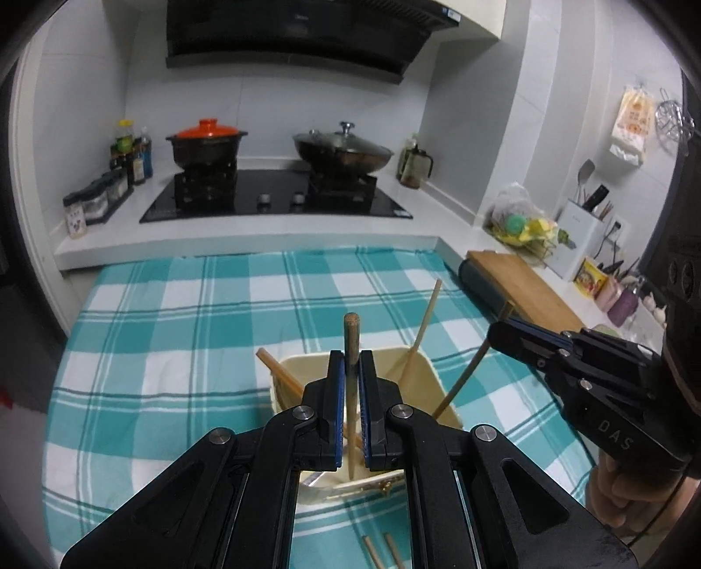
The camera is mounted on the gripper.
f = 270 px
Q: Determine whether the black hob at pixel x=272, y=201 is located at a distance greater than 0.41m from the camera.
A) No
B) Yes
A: B
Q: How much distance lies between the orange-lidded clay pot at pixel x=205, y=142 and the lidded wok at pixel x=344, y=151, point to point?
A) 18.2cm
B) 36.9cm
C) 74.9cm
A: B
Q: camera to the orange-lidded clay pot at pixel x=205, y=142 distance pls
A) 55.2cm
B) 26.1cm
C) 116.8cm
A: A
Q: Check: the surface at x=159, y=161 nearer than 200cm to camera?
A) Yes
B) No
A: A
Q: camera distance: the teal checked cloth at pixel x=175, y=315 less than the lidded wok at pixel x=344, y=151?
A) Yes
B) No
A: A
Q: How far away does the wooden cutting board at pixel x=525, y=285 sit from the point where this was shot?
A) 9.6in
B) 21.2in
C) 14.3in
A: B
